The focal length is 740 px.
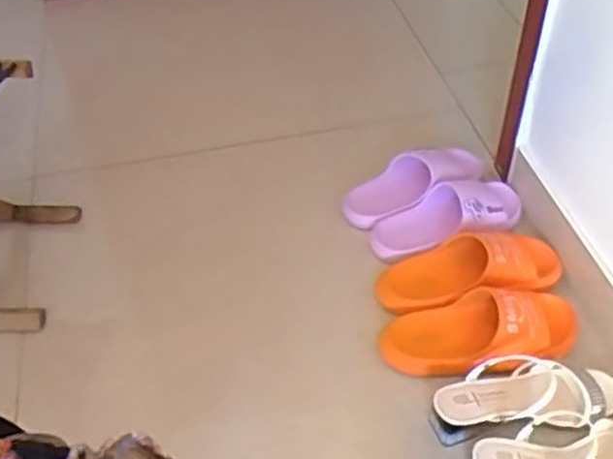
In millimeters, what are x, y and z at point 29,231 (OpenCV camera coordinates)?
(-460, 4, 1203)

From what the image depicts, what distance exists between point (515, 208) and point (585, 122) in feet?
0.534

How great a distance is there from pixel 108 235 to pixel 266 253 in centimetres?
26.4

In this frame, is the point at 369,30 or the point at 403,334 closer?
the point at 403,334

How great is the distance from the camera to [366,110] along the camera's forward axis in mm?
1412

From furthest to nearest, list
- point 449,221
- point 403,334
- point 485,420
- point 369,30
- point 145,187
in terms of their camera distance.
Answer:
point 369,30 → point 145,187 → point 449,221 → point 403,334 → point 485,420

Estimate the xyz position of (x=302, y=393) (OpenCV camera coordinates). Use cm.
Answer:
(-0.7, 21.7, 98.9)

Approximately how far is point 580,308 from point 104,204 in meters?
0.754

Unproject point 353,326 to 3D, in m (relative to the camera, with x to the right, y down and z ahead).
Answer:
(0.065, 0.136, 1.048)

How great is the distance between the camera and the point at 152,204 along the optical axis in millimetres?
1229

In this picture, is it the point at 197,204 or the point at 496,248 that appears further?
the point at 197,204

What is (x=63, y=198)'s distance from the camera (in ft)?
4.034

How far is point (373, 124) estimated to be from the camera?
54.41 inches

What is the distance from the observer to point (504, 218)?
1.143 meters

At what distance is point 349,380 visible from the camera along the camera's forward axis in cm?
99.7

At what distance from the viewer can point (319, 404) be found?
981 millimetres

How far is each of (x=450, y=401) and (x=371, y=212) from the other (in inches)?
13.91

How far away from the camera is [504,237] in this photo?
1.101 m

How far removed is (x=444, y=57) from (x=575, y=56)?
0.802m

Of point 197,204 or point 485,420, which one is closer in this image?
point 485,420

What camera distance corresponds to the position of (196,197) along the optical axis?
124.2cm

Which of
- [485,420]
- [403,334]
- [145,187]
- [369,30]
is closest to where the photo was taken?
[485,420]

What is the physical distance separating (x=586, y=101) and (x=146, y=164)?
72.1cm
